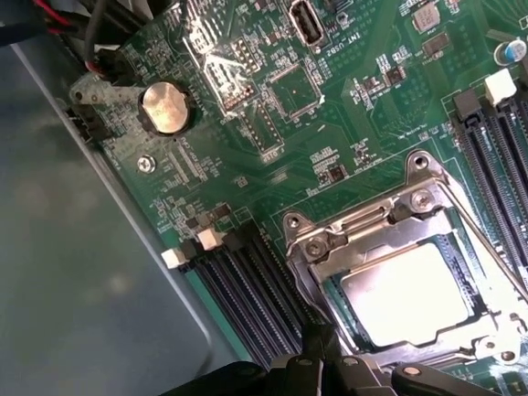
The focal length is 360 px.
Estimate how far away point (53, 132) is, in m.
0.146
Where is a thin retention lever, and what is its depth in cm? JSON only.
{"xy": [526, 293], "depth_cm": 14.3}
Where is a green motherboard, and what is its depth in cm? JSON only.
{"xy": [274, 119], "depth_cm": 14.2}
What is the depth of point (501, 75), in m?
0.106
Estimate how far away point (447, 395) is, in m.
0.088
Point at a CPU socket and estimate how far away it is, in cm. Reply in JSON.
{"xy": [406, 273], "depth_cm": 14.5}
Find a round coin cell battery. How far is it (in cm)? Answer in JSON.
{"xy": [169, 104], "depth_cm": 14.3}
